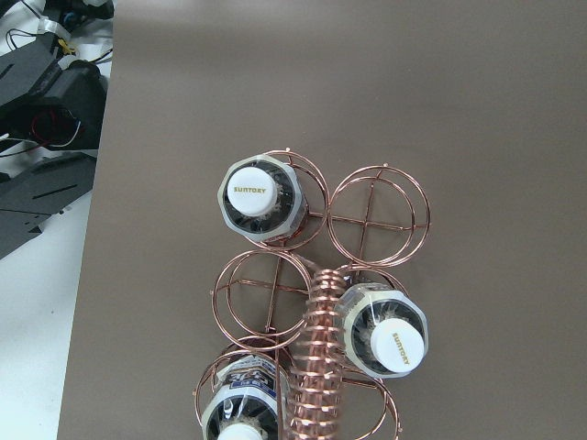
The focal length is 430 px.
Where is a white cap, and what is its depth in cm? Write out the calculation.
Position in the image: (396, 343)
Edge pixels: (381, 363), (412, 327)
Span in pixels = √((412 − 381)² + (363 − 327)²) = 48 px
Real span ≈ 3.0 cm
Depth = focal length × real span / span in pixels = 430 × 3.0 / 48 = 26.9 cm
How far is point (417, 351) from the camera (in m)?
0.26
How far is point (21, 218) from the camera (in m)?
0.53
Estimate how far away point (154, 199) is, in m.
0.49
